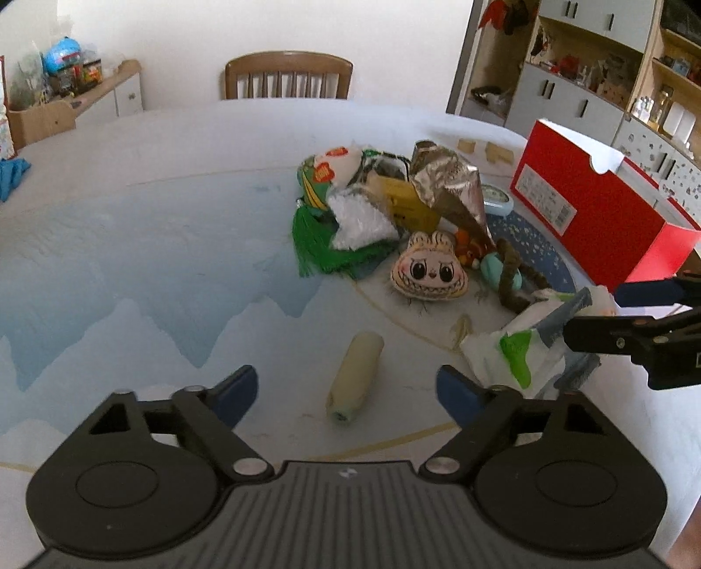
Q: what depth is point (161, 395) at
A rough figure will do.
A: roughly 15 cm
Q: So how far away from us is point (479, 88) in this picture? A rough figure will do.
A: roughly 251 cm
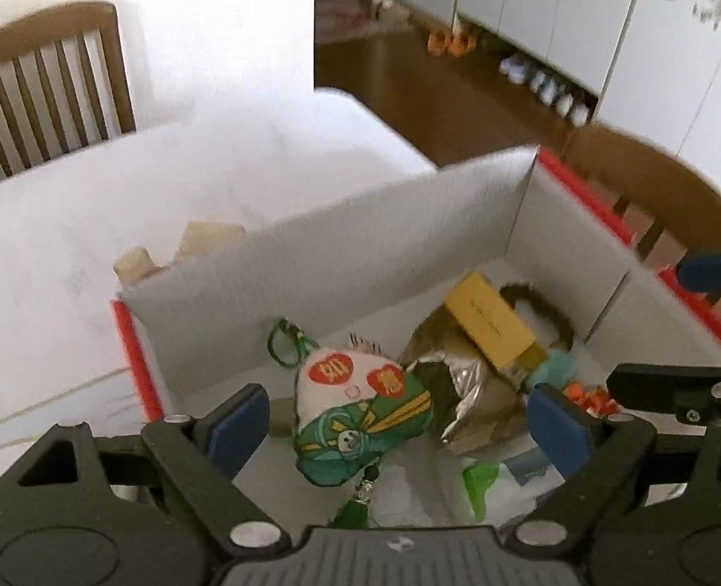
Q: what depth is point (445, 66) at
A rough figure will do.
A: roughly 219 cm
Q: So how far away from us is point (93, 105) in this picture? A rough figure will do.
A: roughly 94 cm
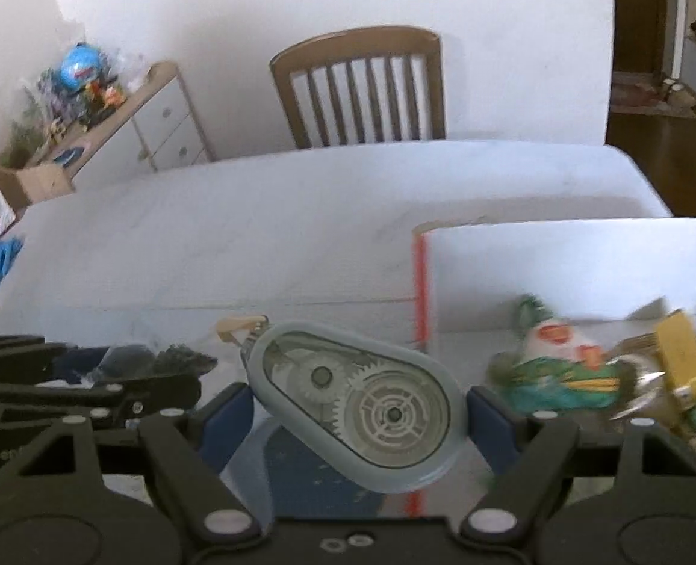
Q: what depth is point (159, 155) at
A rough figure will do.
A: roughly 112 cm
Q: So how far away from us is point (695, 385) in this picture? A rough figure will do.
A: roughly 23 cm
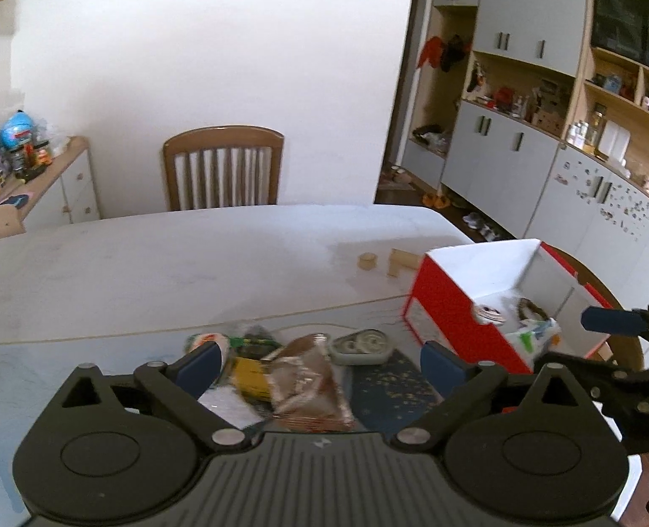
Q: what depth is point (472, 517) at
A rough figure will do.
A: roughly 3 cm
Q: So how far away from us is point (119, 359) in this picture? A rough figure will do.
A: roughly 30 cm
